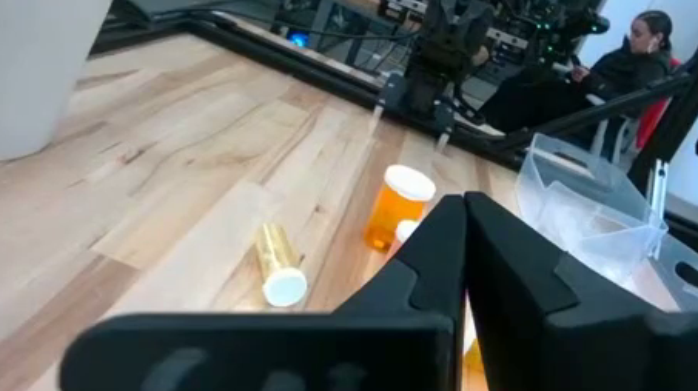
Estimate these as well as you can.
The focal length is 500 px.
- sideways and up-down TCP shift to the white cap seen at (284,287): 96 mm left, 154 mm down
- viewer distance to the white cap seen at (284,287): 326 mm
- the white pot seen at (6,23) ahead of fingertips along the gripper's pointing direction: 200 mm
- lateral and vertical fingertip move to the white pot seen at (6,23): 253 mm left, 14 mm up
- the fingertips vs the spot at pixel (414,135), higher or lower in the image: lower
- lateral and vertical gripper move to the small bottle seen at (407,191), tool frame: 17 mm left, 136 mm down
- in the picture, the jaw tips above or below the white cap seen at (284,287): above
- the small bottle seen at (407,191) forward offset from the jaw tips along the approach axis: 277 mm
